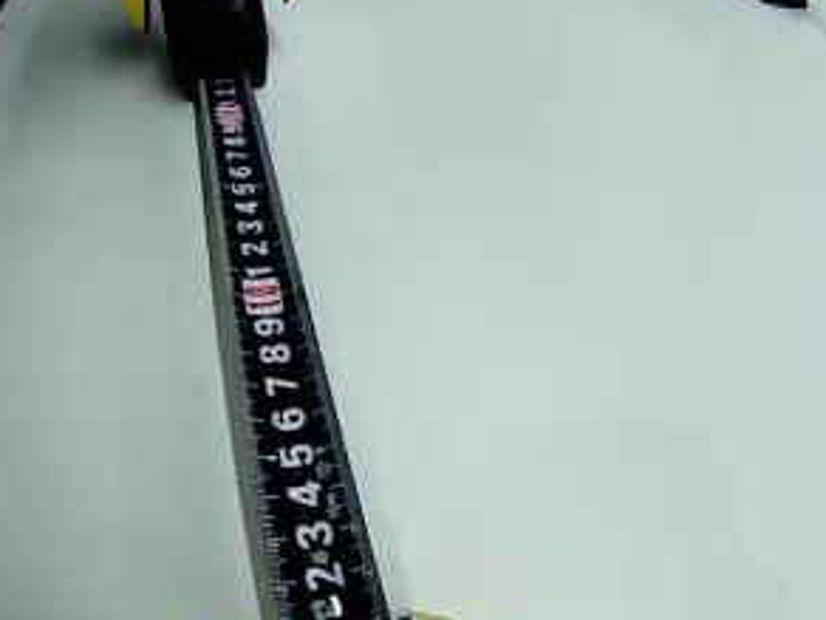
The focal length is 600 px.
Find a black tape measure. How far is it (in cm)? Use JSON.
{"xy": [323, 595], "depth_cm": 12.3}
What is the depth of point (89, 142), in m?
0.241
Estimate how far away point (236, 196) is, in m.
0.195
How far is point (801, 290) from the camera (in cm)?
17.1
